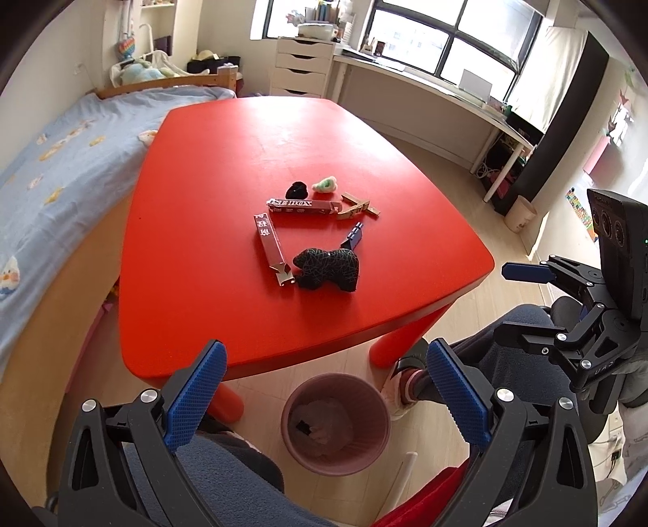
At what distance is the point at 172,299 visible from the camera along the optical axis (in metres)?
0.204

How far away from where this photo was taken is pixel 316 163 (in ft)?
1.287

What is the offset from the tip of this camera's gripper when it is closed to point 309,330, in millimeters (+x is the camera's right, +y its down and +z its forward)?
(-15, 15, 87)

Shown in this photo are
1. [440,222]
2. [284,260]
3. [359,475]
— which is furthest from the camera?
[359,475]

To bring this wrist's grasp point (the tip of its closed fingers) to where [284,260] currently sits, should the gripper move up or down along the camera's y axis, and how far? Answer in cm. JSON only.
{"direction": "up", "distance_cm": 4.8}

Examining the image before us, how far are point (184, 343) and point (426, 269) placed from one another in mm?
279

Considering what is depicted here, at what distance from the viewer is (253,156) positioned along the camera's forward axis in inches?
14.74

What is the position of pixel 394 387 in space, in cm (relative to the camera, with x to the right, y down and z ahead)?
(17.8, 29.9, 59.6)

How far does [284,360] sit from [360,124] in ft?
1.978

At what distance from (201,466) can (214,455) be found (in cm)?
2.1

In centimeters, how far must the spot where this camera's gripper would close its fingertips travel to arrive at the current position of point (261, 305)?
11.0

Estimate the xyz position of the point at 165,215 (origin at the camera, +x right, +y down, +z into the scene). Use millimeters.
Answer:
(-207, -75, 263)

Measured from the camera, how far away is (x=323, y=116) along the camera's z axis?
0.549 meters

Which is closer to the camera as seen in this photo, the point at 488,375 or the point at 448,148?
the point at 488,375

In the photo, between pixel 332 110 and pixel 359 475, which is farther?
pixel 332 110

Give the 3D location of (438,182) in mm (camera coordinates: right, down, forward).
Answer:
(769, -634, 1513)

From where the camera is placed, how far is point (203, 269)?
0.231 metres

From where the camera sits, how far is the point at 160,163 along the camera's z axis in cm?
32.9

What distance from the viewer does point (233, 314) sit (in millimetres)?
211

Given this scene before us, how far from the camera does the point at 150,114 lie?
1.930 feet

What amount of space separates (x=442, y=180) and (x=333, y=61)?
1.089m

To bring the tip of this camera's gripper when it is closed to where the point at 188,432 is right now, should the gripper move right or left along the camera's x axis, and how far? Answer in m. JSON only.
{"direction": "left", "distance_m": 0.049}

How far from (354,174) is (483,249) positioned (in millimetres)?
251

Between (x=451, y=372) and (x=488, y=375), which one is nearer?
(x=451, y=372)

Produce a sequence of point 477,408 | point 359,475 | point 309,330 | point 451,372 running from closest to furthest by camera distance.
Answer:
point 477,408 < point 451,372 < point 309,330 < point 359,475

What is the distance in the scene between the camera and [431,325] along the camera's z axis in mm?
487

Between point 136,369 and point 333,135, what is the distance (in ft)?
1.759
